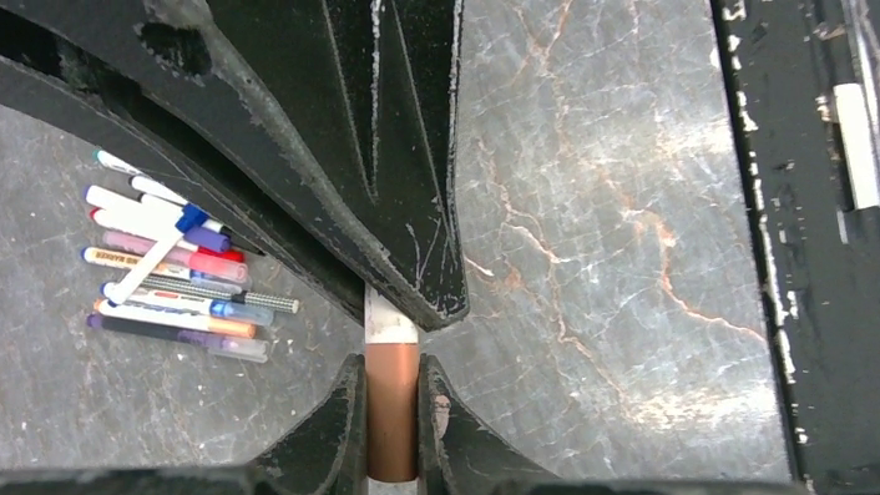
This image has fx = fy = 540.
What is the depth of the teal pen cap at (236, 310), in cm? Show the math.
Physical size ~ 4.3 cm
Endpoints: (211, 306), (274, 318)
Size in the image = sqrt((274 - 211)**2 + (318 - 306)**2) = 64 px
Distance from the camera = focal length * physical size / size in the image = 540 * 4.3 / 64 = 36.3 cm
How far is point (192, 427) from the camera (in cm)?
37.6
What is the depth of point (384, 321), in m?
0.119
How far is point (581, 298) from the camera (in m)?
0.324
